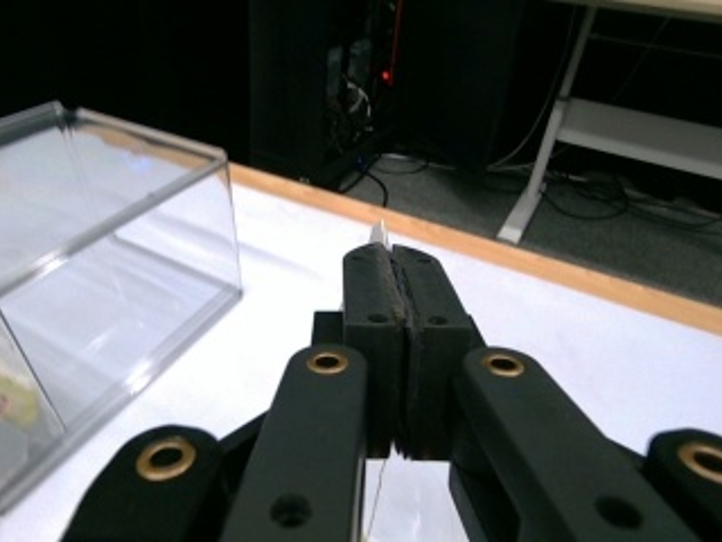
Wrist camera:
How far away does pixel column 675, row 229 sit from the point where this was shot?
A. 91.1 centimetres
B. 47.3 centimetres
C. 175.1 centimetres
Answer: C
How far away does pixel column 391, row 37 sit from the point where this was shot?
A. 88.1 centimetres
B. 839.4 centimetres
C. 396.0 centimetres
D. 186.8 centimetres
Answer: D
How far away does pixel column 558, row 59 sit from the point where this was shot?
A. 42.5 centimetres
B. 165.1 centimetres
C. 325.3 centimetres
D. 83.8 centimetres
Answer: B
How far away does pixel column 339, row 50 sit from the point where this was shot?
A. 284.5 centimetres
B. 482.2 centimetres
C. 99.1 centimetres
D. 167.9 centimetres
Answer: D
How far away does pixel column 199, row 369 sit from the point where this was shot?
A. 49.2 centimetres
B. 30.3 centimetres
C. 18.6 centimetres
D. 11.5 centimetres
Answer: B
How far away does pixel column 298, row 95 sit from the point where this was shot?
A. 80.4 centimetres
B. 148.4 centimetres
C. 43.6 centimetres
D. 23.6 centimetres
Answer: B
